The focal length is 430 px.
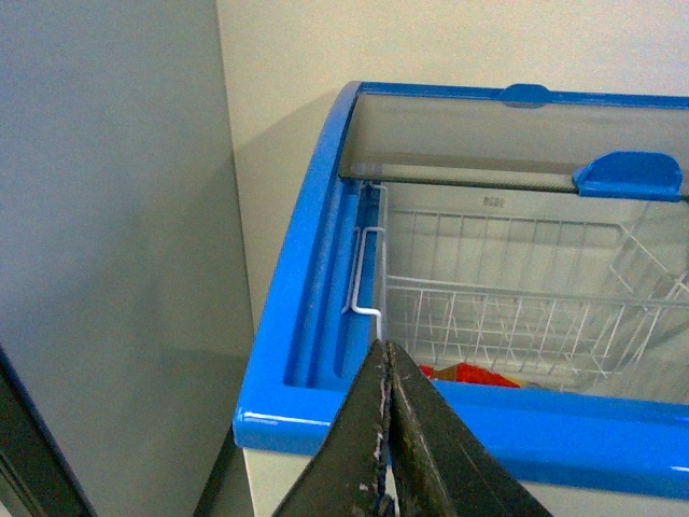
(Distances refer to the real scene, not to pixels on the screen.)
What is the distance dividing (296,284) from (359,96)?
15.94 inches

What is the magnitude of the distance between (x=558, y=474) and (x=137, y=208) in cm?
52.4

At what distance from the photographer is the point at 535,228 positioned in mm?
670

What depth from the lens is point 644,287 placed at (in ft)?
2.12

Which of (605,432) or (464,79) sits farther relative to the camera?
(464,79)

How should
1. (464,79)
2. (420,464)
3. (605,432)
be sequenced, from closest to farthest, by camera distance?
(420,464) → (605,432) → (464,79)

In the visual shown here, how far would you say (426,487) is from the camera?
0.07m

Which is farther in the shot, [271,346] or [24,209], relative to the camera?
[24,209]

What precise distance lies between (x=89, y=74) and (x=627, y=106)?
697mm

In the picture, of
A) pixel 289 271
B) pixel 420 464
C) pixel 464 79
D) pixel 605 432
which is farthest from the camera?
pixel 464 79

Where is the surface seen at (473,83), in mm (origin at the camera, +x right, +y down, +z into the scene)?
(206, -289, 680)

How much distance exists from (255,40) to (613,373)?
752 millimetres

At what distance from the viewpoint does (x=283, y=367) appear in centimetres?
22.9

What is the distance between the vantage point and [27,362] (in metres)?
0.41

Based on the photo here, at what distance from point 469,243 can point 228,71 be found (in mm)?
495

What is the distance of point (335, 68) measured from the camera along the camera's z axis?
27.45 inches

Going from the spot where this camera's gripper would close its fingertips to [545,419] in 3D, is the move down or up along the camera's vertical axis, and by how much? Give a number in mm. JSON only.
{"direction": "down", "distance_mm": 54}

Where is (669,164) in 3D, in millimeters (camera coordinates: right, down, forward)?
(284, -88, 372)

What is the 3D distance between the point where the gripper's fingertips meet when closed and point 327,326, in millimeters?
176

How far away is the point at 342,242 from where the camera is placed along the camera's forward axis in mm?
340

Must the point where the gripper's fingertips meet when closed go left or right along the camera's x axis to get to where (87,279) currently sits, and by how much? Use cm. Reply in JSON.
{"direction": "left", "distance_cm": 29.0}

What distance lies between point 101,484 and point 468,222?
2.006 feet

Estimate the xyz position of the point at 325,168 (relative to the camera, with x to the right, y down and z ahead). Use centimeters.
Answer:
(-1.7, -8.9, 39.9)

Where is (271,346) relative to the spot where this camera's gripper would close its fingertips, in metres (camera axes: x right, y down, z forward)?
(-0.049, 0.024, 0.139)

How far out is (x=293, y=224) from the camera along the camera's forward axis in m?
0.33

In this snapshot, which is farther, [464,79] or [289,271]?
[464,79]

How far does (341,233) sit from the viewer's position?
1.149ft
